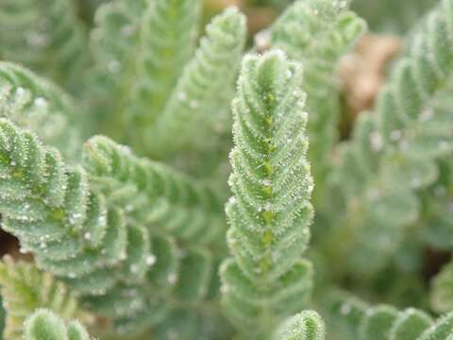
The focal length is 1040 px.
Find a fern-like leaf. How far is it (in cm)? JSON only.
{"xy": [201, 89], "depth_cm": 14.1}
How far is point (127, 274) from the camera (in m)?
0.14
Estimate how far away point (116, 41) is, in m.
0.16
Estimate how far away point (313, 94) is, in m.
0.15
